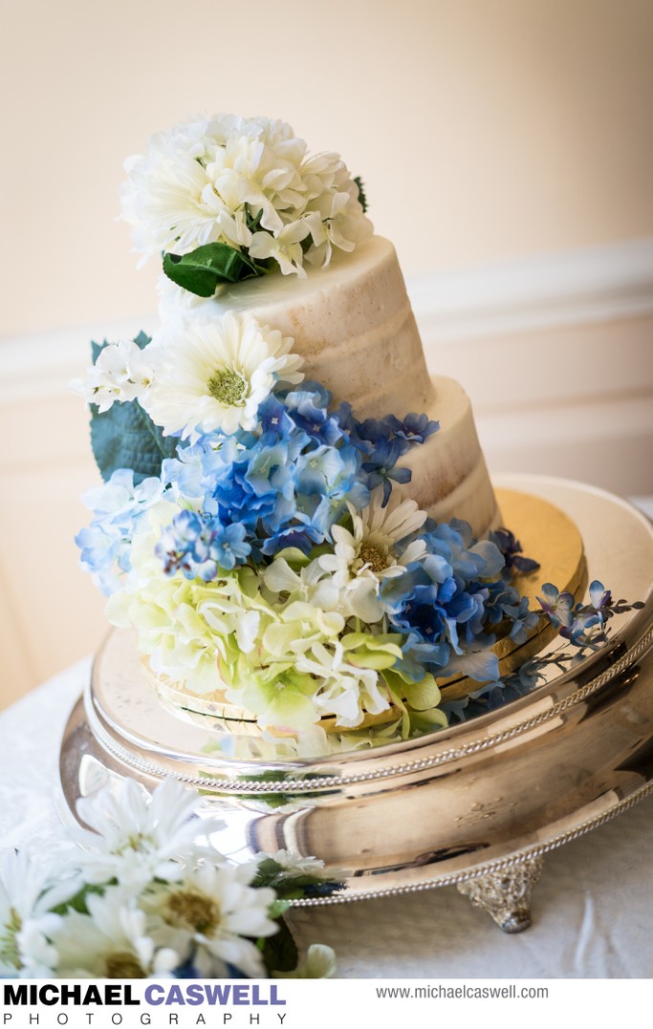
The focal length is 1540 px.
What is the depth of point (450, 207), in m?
1.233
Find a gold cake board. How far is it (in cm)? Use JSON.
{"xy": [536, 545], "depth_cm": 100.4}
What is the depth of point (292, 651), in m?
0.837
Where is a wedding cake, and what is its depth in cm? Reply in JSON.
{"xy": [289, 455], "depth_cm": 82.4}
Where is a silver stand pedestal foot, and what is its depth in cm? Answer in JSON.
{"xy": [506, 893], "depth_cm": 83.8}
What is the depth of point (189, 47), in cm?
121.2
